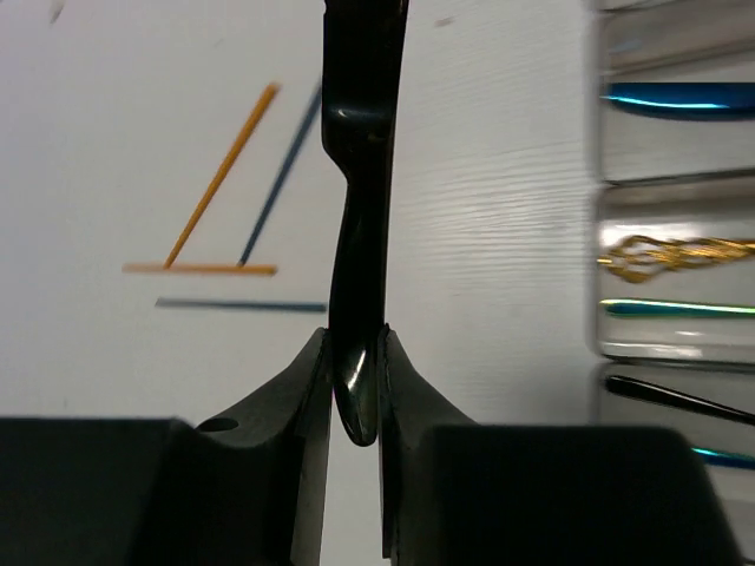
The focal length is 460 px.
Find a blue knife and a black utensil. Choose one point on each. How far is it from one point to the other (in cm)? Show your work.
Blue knife: at (678, 100), depth: about 24.6 cm
Black utensil: at (360, 177), depth: about 12.2 cm
Offset in the image plane: about 18.2 cm
Depth offset = 24.6 - 12.2 = 12.4 cm
Total distance = sqrt(offset in the image plane^2 + depth offset^2) = sqrt(18.2^2 + 12.4^2) = 22.0 cm
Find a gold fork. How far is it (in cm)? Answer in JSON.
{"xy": [673, 254], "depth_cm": 24.6}
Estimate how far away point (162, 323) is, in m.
0.429
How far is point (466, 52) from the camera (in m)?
0.300
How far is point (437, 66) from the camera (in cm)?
30.9
